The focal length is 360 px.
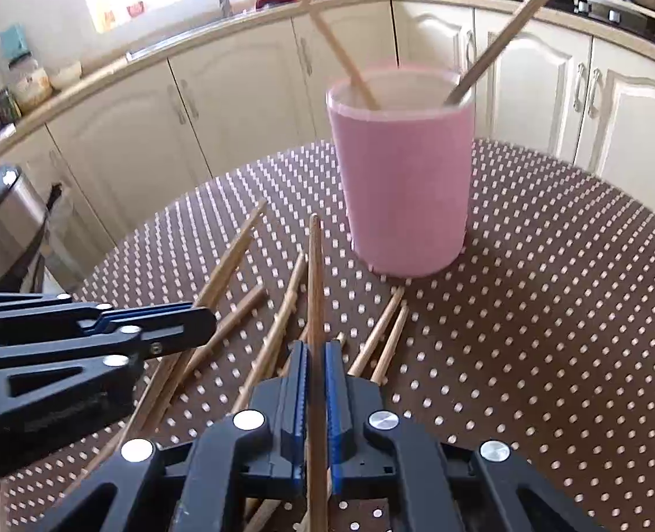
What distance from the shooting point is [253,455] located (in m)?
0.075

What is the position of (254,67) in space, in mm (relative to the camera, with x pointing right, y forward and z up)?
(-258, 1133, 719)

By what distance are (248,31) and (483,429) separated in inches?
51.55

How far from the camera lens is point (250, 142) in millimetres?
1302

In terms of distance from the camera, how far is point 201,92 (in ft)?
3.570

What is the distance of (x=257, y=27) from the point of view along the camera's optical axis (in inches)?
41.17

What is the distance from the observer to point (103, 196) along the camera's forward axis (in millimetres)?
1100

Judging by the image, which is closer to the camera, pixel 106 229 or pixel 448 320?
pixel 448 320

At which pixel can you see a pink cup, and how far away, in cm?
(404,188), 20.6 cm

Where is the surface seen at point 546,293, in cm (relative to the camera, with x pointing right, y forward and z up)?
(16.2, 23.0, -2.0)

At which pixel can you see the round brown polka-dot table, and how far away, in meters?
(575, 339), 0.201 meters

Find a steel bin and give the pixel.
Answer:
(6, 223)

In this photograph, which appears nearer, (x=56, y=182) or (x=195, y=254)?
(x=195, y=254)

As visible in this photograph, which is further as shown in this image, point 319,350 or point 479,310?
point 479,310

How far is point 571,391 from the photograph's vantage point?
0.583 feet

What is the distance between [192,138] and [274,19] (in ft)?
1.748

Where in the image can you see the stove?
(615, 11)

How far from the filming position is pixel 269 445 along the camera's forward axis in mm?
78

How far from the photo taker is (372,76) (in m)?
0.226

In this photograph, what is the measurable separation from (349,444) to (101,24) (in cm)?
191.5

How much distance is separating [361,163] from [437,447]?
167 mm
